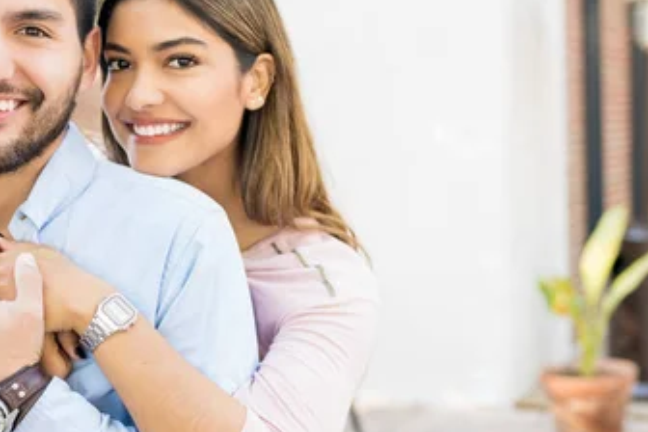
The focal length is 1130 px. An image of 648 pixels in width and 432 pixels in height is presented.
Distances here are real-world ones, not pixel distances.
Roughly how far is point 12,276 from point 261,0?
0.72 metres

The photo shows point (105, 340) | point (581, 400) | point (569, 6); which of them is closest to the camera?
point (105, 340)

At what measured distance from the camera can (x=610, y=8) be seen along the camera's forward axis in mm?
8914

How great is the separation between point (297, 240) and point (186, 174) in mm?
281

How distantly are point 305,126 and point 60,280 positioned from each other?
2.41ft

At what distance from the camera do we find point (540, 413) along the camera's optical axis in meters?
6.36

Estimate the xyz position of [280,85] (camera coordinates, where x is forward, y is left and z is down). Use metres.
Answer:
(1.86, 0.07, -0.22)

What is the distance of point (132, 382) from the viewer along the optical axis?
1.22 m

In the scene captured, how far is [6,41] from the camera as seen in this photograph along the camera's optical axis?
4.35 feet

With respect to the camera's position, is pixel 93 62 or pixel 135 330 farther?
pixel 93 62

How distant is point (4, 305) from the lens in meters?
1.21

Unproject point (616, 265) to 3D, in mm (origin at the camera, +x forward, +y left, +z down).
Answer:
(6657, -1688, 285)

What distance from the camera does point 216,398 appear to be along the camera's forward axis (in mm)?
1240

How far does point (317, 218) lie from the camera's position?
1850mm

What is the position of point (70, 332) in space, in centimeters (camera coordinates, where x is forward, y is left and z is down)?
(129, 29, 13)

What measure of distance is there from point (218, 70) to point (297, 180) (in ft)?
0.74

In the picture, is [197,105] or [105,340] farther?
[197,105]

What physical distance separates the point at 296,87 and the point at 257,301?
0.42 m

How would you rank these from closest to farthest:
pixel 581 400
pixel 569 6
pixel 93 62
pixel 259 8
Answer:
pixel 93 62, pixel 259 8, pixel 581 400, pixel 569 6

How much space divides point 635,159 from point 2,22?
5735mm

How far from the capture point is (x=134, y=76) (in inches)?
68.5

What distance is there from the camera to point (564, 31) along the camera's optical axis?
7561 mm

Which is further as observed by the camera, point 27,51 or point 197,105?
point 197,105
